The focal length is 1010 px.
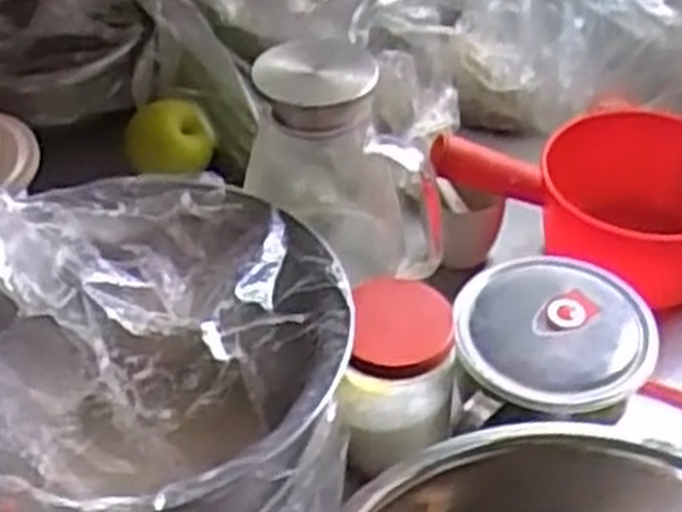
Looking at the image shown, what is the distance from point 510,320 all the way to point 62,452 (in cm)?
32.0

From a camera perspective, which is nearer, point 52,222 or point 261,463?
point 261,463

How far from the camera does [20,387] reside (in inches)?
26.62

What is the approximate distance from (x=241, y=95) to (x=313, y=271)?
0.296m

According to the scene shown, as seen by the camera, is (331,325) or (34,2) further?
(34,2)

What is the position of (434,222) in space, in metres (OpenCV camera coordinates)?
(0.075, -0.027, 0.798)

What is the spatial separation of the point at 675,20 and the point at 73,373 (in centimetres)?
65.8

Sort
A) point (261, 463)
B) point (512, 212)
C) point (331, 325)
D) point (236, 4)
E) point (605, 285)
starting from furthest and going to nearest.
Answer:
point (236, 4)
point (512, 212)
point (605, 285)
point (331, 325)
point (261, 463)

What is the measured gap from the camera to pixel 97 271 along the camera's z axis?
669 mm

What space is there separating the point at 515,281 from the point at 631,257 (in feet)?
0.432

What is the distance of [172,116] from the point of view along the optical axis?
966mm

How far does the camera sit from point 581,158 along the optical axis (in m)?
0.891

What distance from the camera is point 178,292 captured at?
2.326 feet

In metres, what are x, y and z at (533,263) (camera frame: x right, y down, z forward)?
(0.149, 0.006, 0.772)

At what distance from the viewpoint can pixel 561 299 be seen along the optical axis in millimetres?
727

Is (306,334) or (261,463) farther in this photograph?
(306,334)

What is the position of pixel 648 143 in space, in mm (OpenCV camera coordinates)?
(271, -99, 864)

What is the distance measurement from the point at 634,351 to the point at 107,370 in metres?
0.357

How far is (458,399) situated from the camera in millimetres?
719

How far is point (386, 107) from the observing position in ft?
3.376

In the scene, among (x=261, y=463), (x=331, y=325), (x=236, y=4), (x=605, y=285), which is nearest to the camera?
(x=261, y=463)

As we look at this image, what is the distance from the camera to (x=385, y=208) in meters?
0.836

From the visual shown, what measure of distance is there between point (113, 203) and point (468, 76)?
0.419m
